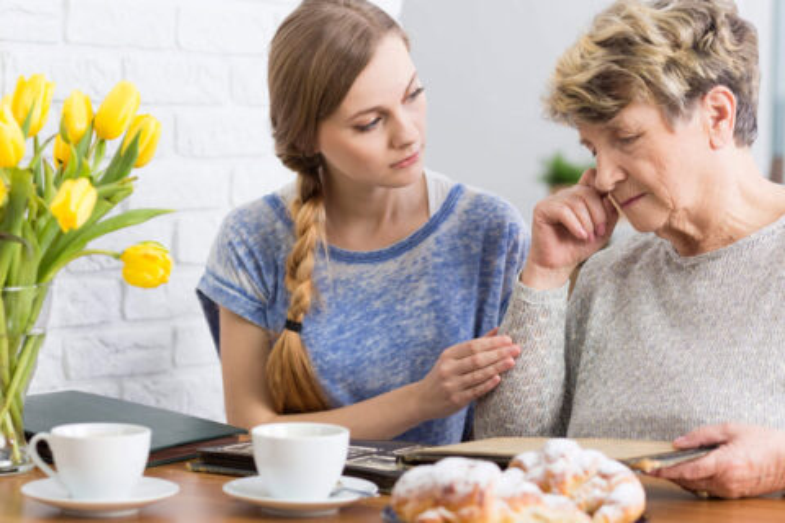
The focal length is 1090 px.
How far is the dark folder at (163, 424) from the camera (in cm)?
147.7
